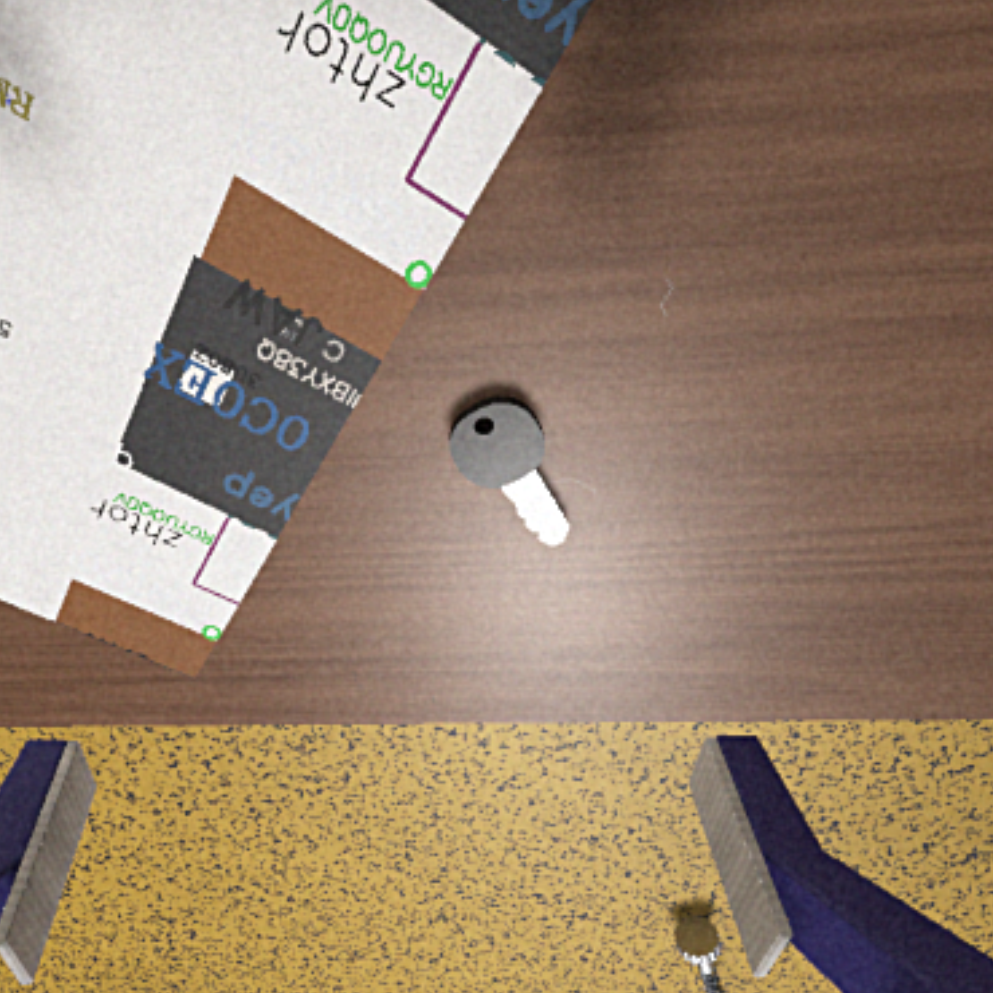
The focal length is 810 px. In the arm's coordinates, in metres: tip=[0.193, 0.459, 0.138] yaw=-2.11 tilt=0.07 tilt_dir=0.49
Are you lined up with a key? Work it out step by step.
Key: at (508, 460)
Spot straight below the gripper: (413, 469)
Offset right in the picture ≈ 0.019 m
Offset up in the picture ≈ 0.005 m
Picture right, in the arm's axes = (cos(yaw), sin(yaw)) = (cos(-2.11), sin(-2.11)) = (-0.513, -0.858)
Picture up, in the arm's axes = (-sin(yaw), cos(yaw)) = (0.858, -0.513)
Move = offset right × picture right + offset up × picture up = 0.019 × (-0.513, -0.858) + 0.005 × (0.858, -0.513) = (-0.005, -0.019) m
Target = tip + move = (0.193, 0.459) + (-0.005, -0.019) = (0.188, 0.440) m
Distance to move = √((-0.005)² + (-0.019)²) = 0.01965 m
Lined up (within 0.02 m)? 0.01965 < 0.02, so yes
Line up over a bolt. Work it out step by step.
Bolt: at (701, 948)
Spot straight below the gripper: (413, 469)
Offset right in the picture ≈ 0.097 m
Offset up in the picture ≈ -0.169 m
Picture right, in the arm's axes = (cos(yaw), sin(yaw)) = (cos(-2.11), sin(-2.11)) = (-0.513, -0.858)
Picture up, in the arm's axes = (-sin(yaw), cos(yaw)) = (0.858, -0.513)
Move = offset right × picture right + offset up × picture up = 0.097 × (-0.513, -0.858) + (-0.169) × (0.858, -0.513) = (-0.195, 0.003) m
Target = tip + move = (0.193, 0.459) + (-0.195, 0.003) = (-0.002, 0.462) m
Distance to move = √((-0.195)² + 0.003²) = 0.195 m
Lined up before the move (within 0.02 m)? 0.195 ≥ 0.02, so no
